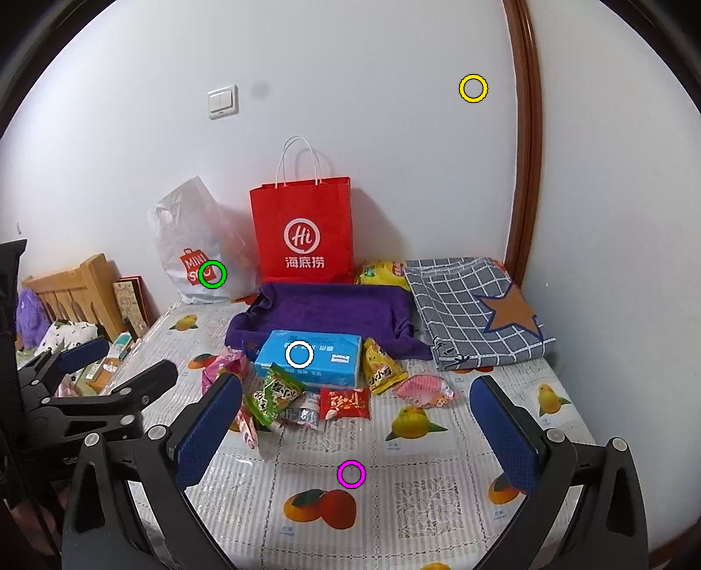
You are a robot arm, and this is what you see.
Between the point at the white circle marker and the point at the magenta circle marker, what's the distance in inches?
8
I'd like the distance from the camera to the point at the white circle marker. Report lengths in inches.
16
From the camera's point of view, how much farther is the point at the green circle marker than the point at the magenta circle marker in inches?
12
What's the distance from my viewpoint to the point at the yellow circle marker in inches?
19
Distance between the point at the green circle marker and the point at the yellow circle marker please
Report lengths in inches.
32
